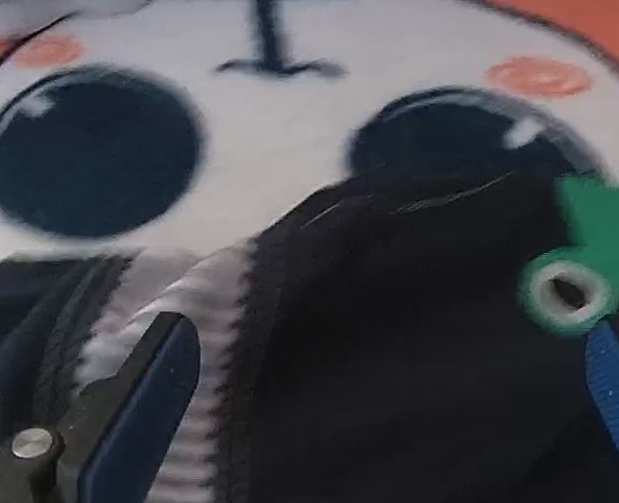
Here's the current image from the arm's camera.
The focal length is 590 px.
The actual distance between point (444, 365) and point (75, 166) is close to 15.9 cm.
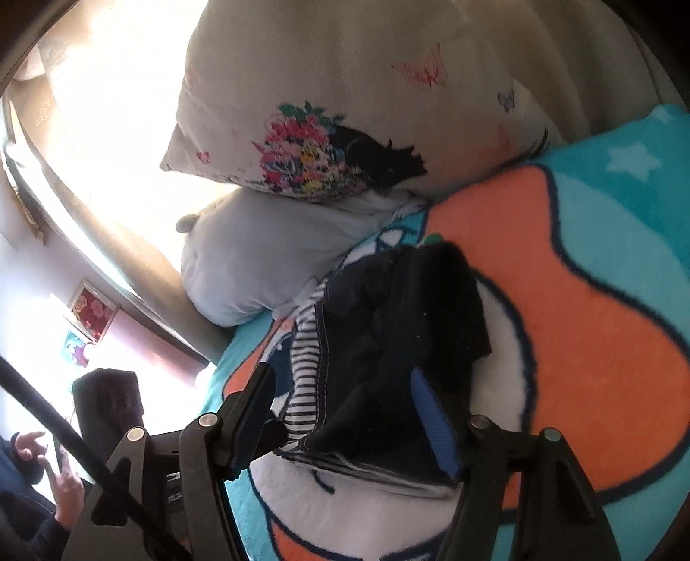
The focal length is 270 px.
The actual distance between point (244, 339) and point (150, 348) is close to 147.9 cm.
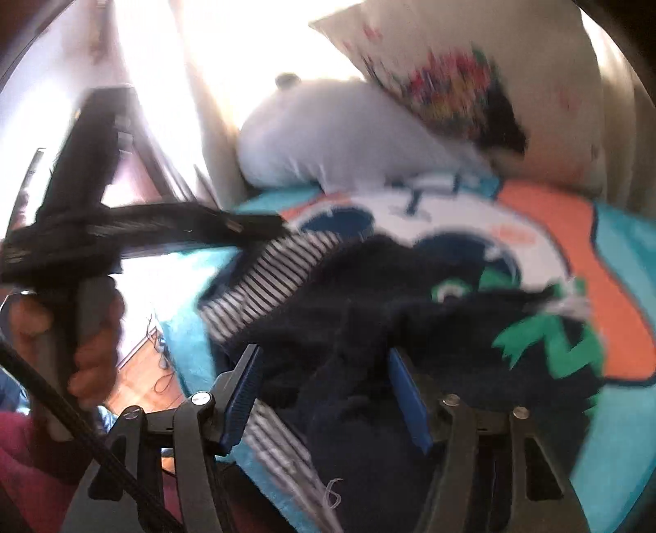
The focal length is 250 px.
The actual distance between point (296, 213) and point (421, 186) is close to 18.2 cm.
